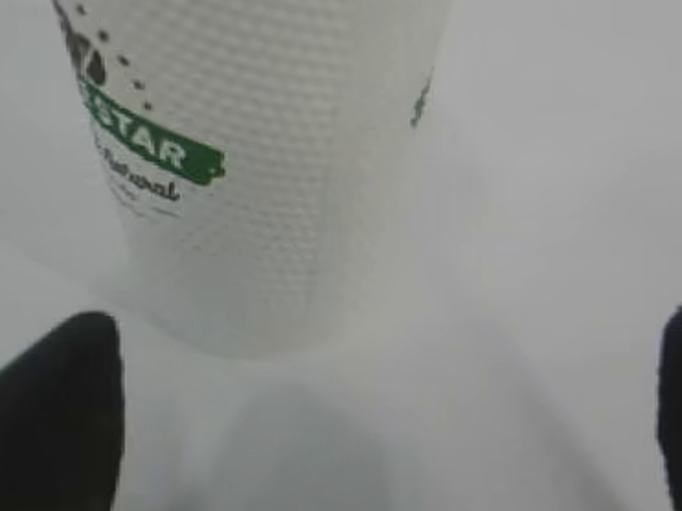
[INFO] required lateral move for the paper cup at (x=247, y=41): Left.
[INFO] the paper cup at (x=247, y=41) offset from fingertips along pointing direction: 32 mm.
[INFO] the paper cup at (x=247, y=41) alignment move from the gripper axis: 22 mm left; 38 mm up.
